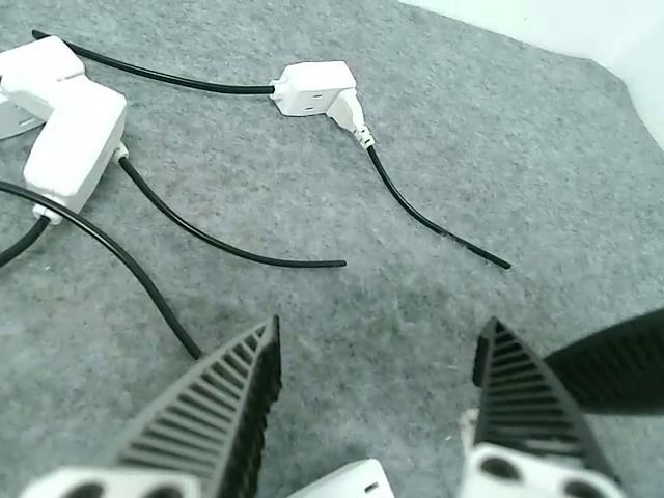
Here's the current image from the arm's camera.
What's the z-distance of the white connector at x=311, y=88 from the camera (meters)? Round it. 0.29
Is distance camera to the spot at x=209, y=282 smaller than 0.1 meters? no
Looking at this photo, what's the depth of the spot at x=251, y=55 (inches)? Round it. 13
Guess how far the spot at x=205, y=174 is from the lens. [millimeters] 248
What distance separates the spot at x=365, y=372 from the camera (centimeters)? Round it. 23
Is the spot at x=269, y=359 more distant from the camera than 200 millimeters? no
